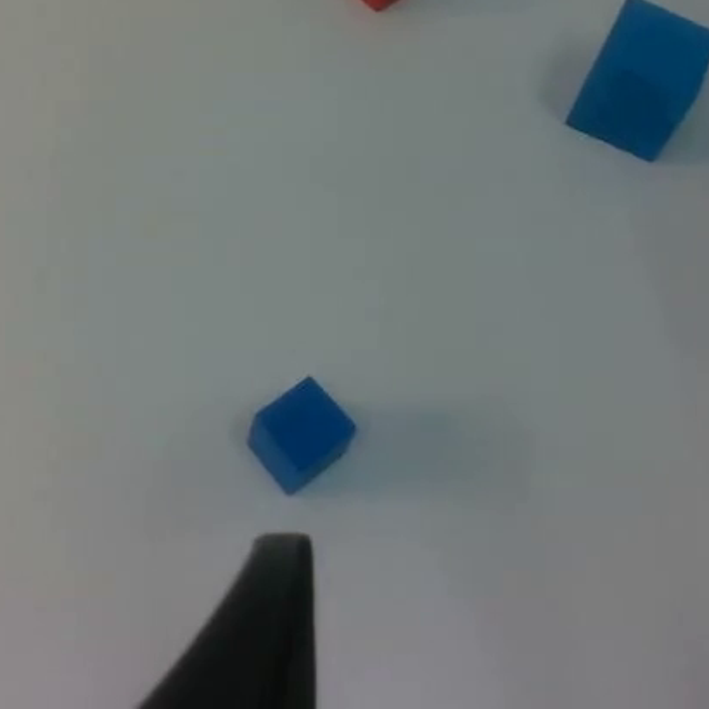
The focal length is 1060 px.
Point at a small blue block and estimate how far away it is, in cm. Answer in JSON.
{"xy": [642, 85], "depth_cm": 49.9}
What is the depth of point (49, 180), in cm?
46.8
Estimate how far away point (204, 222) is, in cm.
47.0
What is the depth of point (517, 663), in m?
0.394
